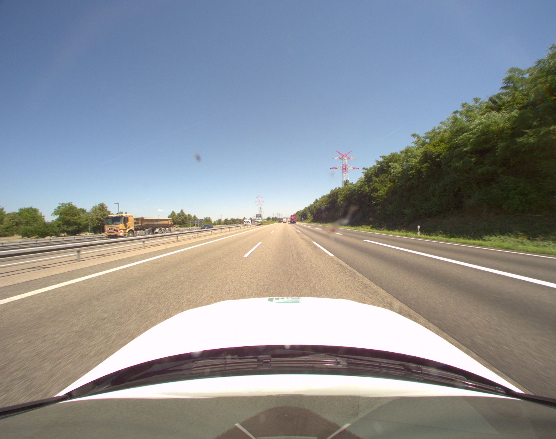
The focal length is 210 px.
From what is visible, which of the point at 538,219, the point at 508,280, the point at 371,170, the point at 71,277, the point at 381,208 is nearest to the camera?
the point at 508,280

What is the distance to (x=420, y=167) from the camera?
2192 centimetres

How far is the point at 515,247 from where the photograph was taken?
923cm

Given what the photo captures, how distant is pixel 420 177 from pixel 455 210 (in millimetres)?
5451

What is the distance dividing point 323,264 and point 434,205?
18.8 m

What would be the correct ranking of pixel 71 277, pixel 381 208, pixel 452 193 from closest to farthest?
pixel 71 277 < pixel 452 193 < pixel 381 208

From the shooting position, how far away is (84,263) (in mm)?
8317

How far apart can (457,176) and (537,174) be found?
5249mm

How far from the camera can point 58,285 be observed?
5282 millimetres

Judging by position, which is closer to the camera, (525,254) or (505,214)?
(525,254)

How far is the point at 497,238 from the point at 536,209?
336 cm

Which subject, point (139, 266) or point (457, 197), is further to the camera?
point (457, 197)

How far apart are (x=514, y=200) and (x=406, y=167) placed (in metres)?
10.9

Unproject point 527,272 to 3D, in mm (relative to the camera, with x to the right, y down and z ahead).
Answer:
(6605, 1426, 5588)

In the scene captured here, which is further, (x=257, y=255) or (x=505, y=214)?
(x=505, y=214)

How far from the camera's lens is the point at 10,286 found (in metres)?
5.34

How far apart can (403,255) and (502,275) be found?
131 inches

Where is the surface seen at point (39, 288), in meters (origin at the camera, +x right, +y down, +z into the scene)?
(-5.88, 1.68, 5.05)

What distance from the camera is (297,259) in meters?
8.15

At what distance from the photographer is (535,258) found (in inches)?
288

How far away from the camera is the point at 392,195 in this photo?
97.3 feet

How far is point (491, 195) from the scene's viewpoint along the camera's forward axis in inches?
576

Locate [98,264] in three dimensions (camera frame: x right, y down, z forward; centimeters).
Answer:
(-695, 174, 790)
